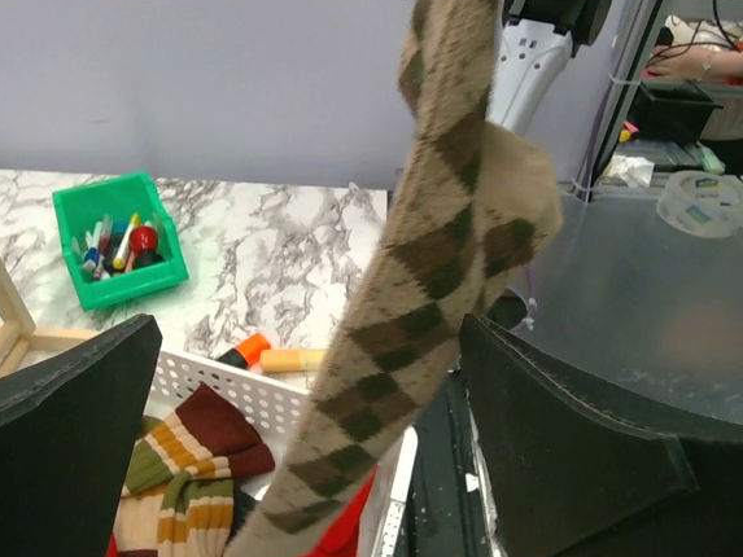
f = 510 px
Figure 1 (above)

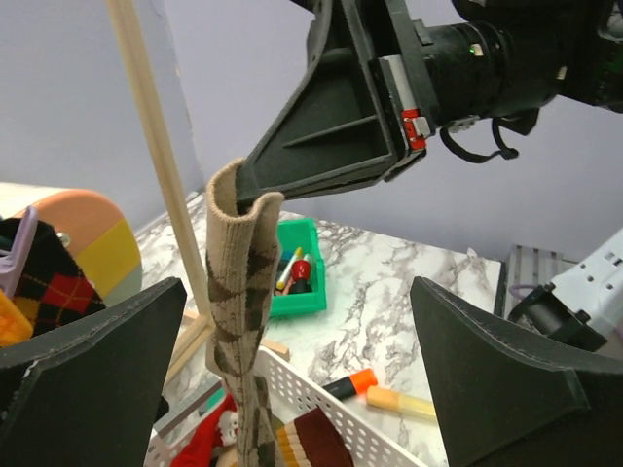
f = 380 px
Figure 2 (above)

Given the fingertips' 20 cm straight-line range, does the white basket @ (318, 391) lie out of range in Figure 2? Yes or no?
yes
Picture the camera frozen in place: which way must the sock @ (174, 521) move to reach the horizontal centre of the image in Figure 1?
right
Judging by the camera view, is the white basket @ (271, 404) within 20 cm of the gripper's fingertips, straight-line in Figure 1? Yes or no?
no
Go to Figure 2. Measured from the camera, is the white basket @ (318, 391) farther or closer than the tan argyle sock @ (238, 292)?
farther
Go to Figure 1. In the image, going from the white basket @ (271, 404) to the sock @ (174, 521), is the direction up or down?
down
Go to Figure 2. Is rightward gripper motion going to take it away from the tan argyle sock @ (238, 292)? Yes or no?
yes
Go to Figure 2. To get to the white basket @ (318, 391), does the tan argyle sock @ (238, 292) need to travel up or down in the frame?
down
